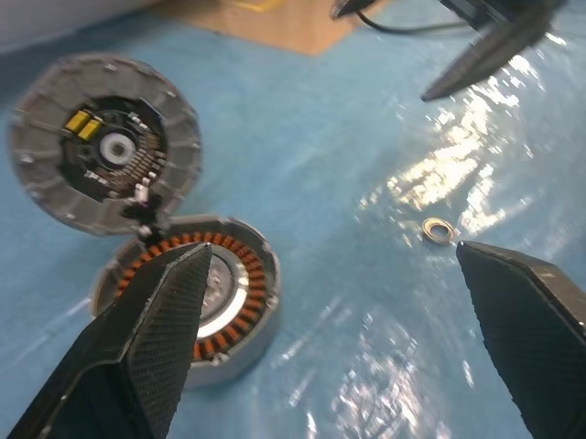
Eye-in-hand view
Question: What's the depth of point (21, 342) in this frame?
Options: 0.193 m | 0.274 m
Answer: 0.193 m

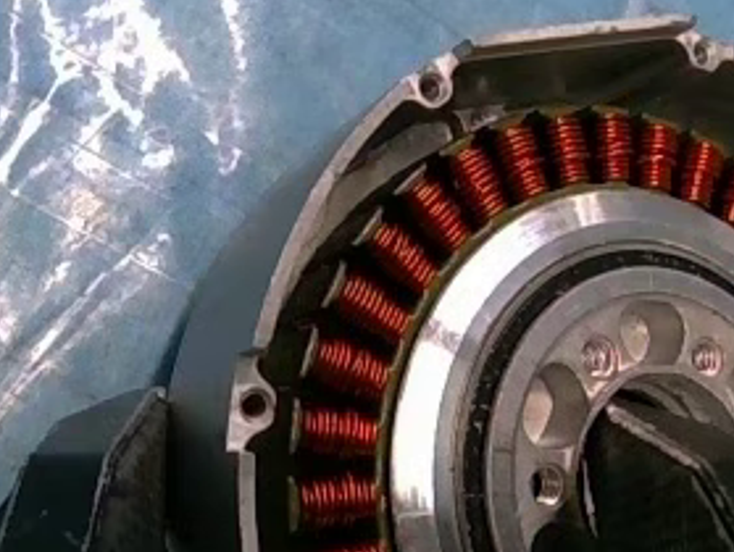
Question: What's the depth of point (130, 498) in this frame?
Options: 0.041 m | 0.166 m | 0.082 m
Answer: 0.082 m

